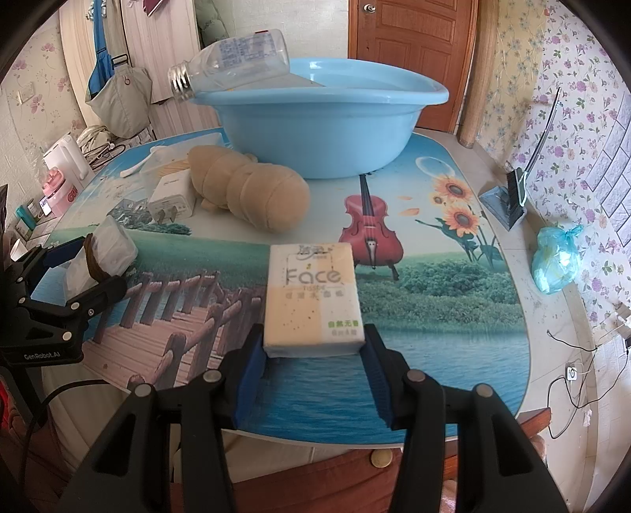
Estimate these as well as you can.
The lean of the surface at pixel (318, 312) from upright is 89°.
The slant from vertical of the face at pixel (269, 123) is 21°.
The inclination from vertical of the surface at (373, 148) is 13°.
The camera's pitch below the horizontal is 52°.
